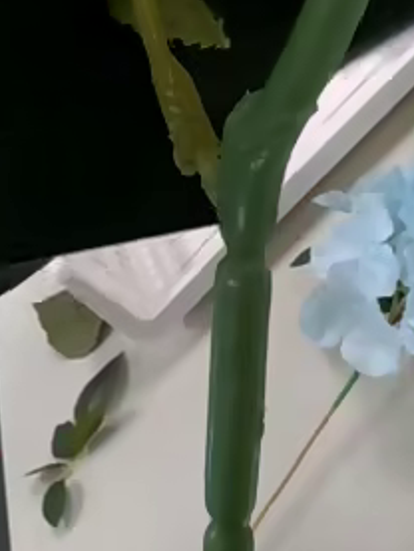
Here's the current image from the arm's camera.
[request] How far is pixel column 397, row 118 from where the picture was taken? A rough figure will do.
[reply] 62 cm.
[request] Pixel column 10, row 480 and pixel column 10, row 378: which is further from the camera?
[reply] Pixel column 10, row 378.
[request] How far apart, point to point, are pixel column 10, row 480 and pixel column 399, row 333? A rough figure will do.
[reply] 46 cm.
